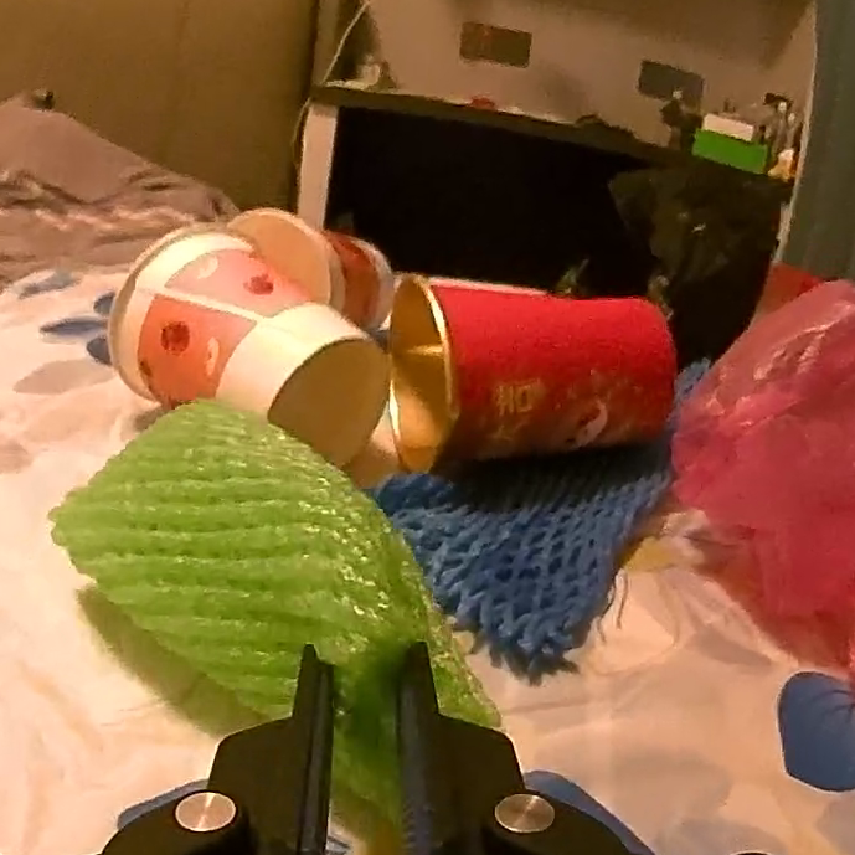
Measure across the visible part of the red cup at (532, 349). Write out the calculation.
True size ≈ 5.0 cm
Edges: (531, 291), (534, 453)
Size in the image = √((534 − 531)² + (453 − 291)²) = 162 px
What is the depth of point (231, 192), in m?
1.516
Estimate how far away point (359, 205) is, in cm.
159.2
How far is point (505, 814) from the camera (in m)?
0.073
